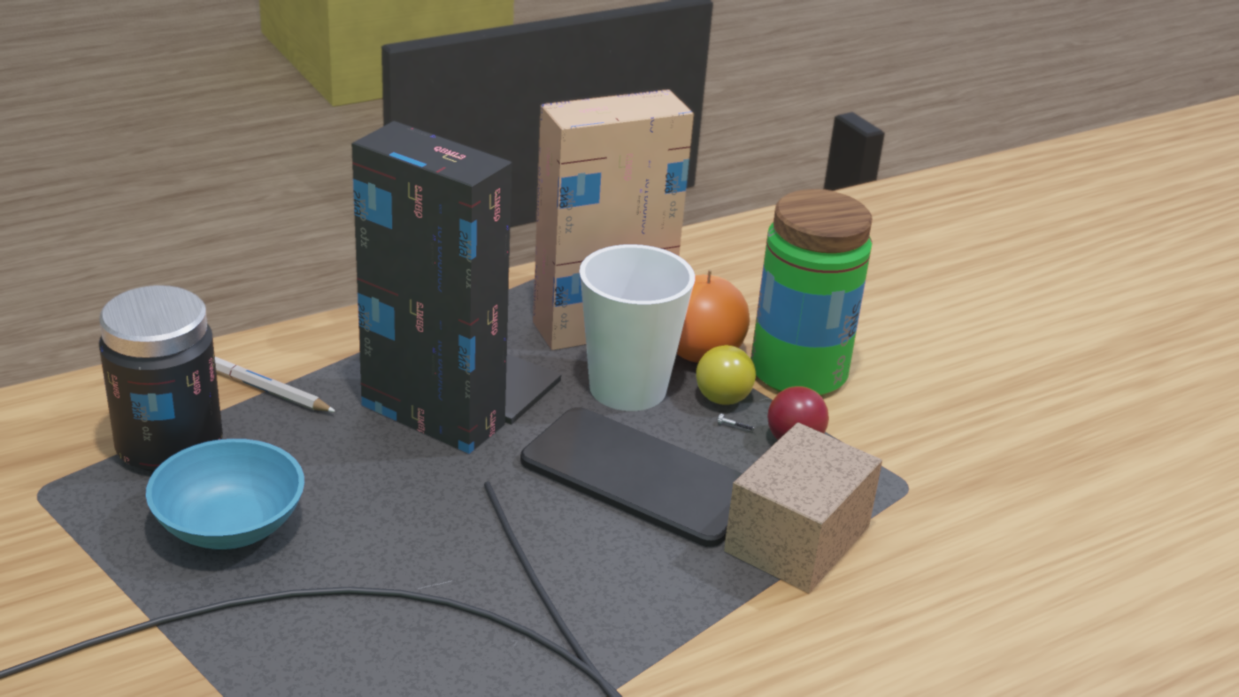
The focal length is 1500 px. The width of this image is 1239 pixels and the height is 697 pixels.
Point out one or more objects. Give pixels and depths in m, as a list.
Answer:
- phone [635, 474]: 0.929 m
- bolt [733, 423]: 0.988 m

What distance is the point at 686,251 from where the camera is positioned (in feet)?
3.884

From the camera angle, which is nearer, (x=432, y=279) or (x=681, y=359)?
(x=432, y=279)

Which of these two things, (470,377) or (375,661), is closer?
(375,661)

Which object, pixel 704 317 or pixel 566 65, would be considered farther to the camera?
pixel 566 65

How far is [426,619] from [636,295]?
291mm

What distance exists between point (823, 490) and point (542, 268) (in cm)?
28.6

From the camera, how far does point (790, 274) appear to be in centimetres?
97.3

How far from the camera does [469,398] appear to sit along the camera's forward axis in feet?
3.033

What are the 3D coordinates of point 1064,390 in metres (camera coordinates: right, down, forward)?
(0.313, 0.030, 1.053)

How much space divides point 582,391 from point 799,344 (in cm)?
14.9

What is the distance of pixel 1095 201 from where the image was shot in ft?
4.277

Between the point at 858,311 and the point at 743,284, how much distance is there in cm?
16.1

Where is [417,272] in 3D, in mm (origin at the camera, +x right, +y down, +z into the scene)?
(-122, -45, 899)

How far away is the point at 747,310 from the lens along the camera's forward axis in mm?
1036

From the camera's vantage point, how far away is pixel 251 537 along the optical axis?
839 millimetres

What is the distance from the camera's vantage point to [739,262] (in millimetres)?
1175

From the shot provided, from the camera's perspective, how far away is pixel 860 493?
87.2cm
